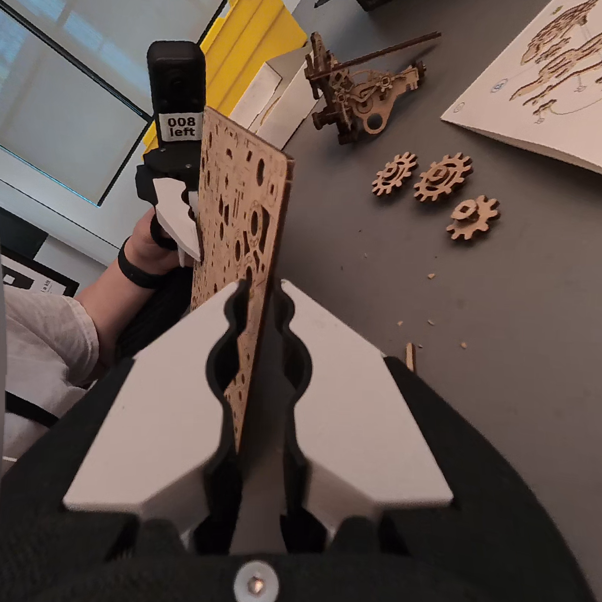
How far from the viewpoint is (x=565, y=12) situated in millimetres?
209

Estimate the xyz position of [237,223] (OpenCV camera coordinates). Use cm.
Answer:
(-3.2, -3.6, 18.3)

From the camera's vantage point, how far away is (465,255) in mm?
182

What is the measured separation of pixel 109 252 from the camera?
108.25 inches

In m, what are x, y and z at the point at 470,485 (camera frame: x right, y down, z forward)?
(0.028, 0.032, 0.069)

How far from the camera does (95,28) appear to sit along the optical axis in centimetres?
237.4

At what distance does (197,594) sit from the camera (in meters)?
0.047

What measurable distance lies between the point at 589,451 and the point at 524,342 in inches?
1.56

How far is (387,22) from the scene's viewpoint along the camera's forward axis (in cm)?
37.8

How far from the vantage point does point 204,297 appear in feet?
0.844

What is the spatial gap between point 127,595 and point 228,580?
1.3cm

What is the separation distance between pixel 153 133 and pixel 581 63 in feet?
2.200

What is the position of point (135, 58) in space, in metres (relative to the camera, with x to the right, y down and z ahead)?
(-1.110, -1.577, 2.512)

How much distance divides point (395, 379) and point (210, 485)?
4.6 centimetres

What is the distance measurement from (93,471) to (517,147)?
210mm

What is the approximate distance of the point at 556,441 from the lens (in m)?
0.123

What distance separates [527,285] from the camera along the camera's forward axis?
0.155 metres
